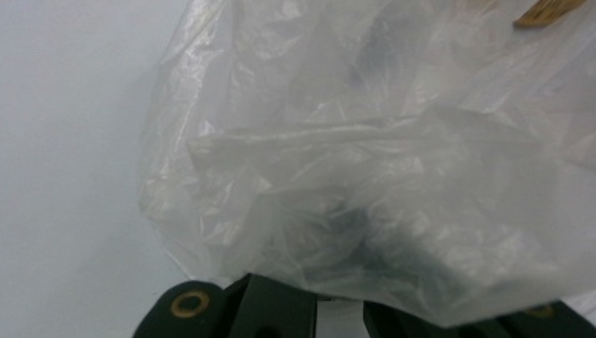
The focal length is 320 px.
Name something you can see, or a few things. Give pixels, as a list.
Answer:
- plastic bag (366,181)

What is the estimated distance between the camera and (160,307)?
58mm

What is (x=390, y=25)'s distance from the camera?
15.6 centimetres

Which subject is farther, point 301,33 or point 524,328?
point 301,33

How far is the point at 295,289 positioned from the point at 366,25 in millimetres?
137

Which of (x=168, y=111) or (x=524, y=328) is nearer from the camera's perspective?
(x=524, y=328)

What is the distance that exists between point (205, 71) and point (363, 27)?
3.13 inches

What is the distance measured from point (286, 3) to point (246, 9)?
2.0 centimetres

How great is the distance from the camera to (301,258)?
0.075m

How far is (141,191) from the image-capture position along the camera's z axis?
110mm

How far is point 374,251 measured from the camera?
75 mm

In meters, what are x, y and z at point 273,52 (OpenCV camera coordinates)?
(-0.011, -0.054, 0.148)

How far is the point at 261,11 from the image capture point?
15.2cm

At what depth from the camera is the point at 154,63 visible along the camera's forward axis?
0.138 m

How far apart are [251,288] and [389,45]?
13.5 cm

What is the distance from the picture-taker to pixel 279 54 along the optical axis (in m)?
0.149

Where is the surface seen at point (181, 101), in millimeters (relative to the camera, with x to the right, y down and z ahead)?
(-48, -28, 131)

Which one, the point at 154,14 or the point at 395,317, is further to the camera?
the point at 154,14
